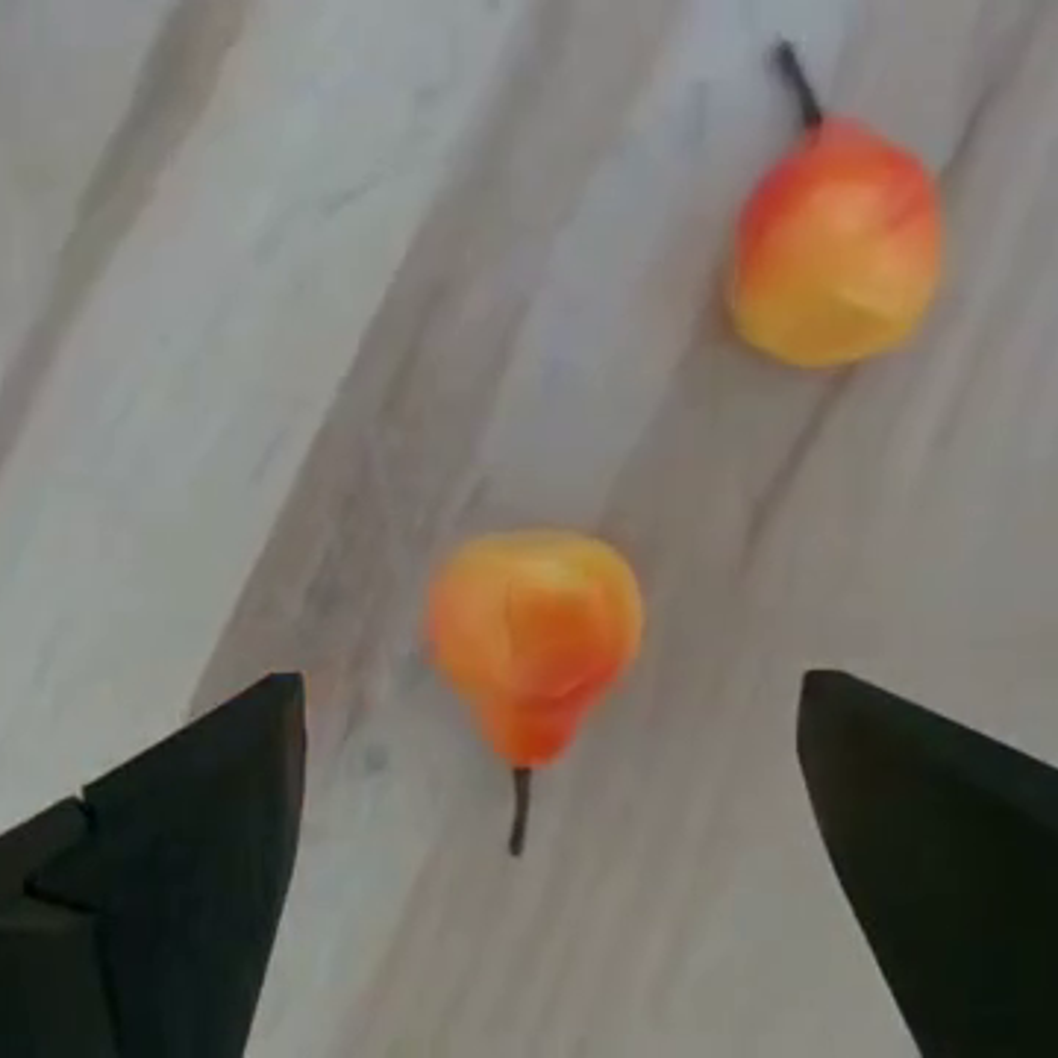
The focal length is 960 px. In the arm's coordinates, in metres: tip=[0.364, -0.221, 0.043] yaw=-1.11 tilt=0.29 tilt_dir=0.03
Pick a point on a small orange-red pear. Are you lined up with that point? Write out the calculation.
Small orange-red pear: pixel (533, 598)
Where the gripper would land: (517, 667)
Gap right in the image ≈ 0.002 m
Gap up in the image ≈ 0.009 m
Image right, in the arm's axes = (cos(yaw), sin(yaw)) = (cos(-1.11), sin(-1.11)) = (0.445, -0.896)
Image up, in the arm's axes = (-sin(yaw), cos(yaw)) = (0.896, 0.445)
Move = gap right · image right + gap up · image up = 0.002 · (0.445, -0.896) + 0.009 · (0.896, 0.445) = (0.009, 0.002) m
Goal = tip + move = (0.364, -0.221) + (0.009, 0.002) = (0.373, -0.219) m
Distance to move = √(0.009² + 0.002²) = 0.009 m
Lined up (within 0.02 m)? 0.009 < 0.02, so yes
